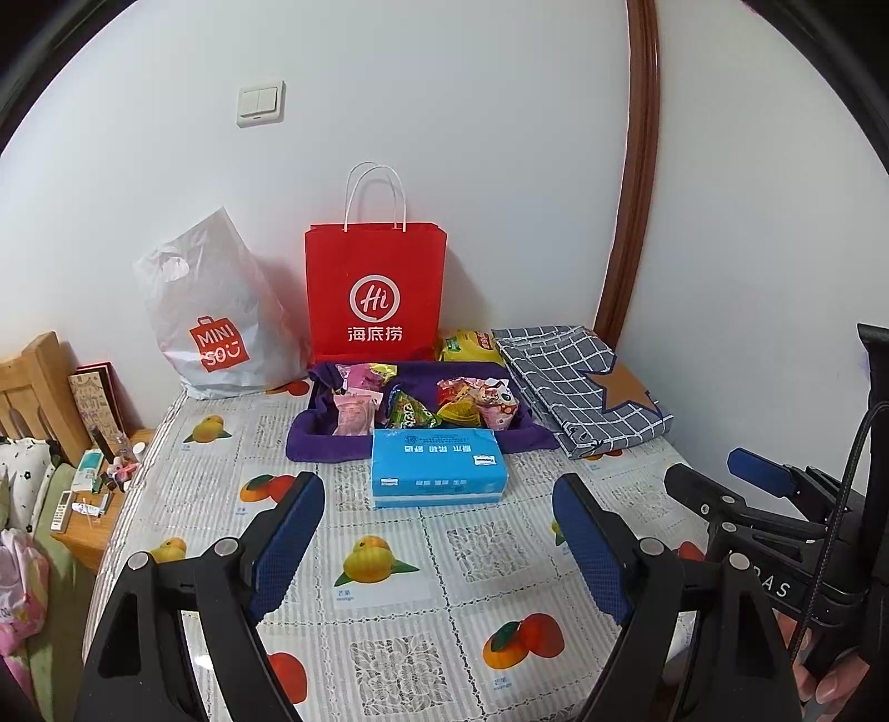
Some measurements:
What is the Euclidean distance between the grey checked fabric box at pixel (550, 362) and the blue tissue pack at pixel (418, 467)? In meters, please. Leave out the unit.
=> 0.413
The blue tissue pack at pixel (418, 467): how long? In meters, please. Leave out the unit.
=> 0.152
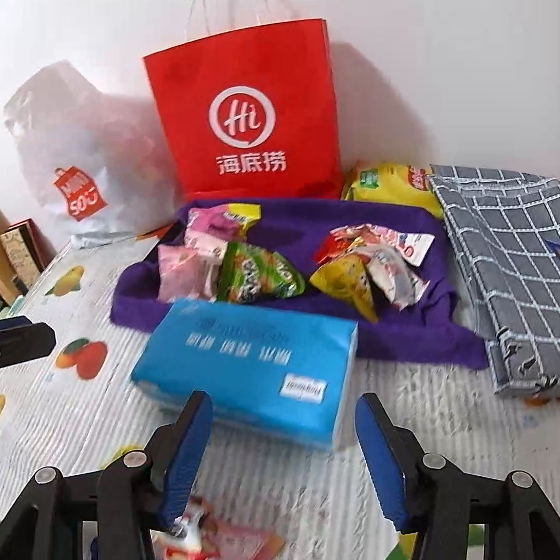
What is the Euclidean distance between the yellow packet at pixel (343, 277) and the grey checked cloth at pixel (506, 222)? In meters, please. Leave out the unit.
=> 0.267
